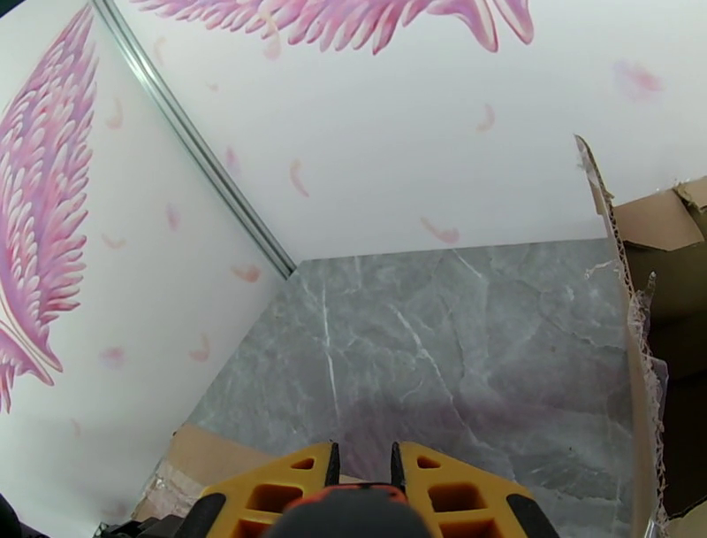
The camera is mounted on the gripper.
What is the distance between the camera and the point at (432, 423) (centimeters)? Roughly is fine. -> 36 cm
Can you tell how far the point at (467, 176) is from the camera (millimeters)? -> 468 mm
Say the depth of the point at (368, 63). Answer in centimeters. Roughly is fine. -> 42 cm
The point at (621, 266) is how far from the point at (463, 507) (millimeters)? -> 108 mm
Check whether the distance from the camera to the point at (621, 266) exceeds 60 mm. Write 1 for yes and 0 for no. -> 1
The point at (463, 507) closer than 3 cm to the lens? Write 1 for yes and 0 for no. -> 0
